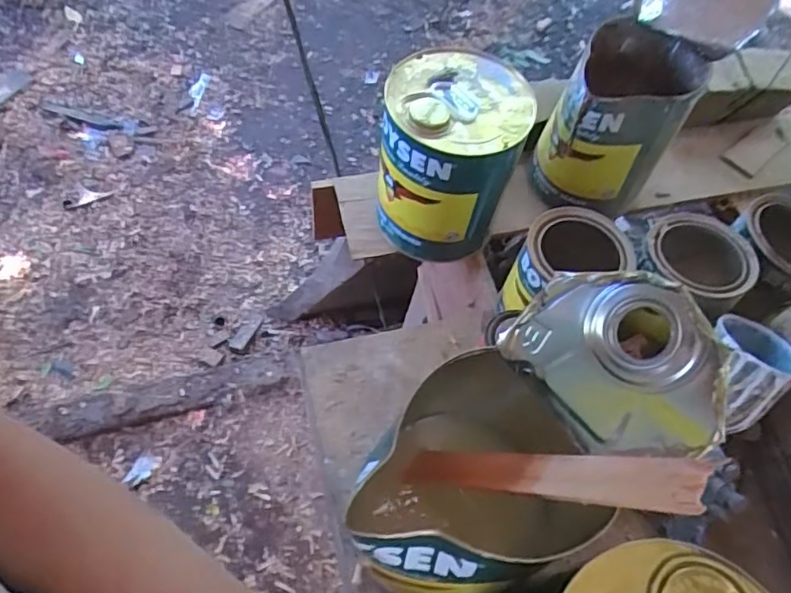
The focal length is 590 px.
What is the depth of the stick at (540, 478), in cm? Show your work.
Edge pixels: (404, 472), (705, 488)
Real span ≈ 21.4 cm
Span in the image = √((705 − 404)² + (488 − 472)²) = 301 px
Distance = focal length × real span / span in the image = 590 × 21.4 / 301 = 41.9 cm
